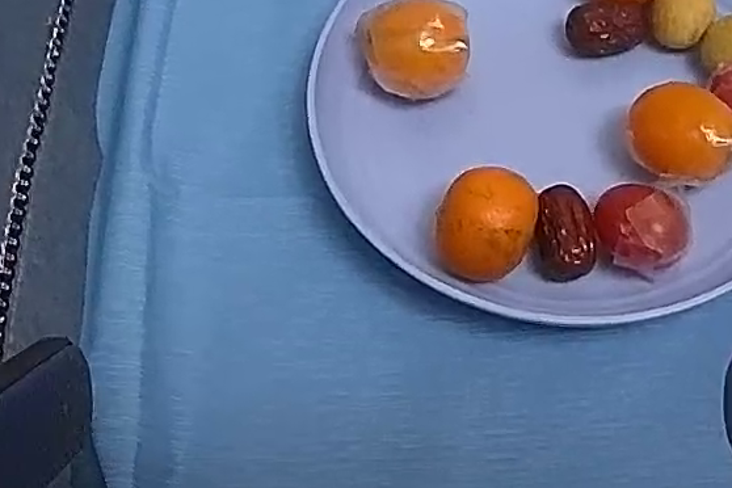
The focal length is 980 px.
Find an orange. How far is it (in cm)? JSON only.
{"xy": [491, 210], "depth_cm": 31.5}
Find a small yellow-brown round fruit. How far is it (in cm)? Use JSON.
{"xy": [680, 15], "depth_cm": 37.6}
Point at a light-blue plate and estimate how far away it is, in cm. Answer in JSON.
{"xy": [534, 109], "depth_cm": 37.3}
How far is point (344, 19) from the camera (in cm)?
38.4
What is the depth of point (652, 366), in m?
0.311
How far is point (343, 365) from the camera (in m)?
0.319
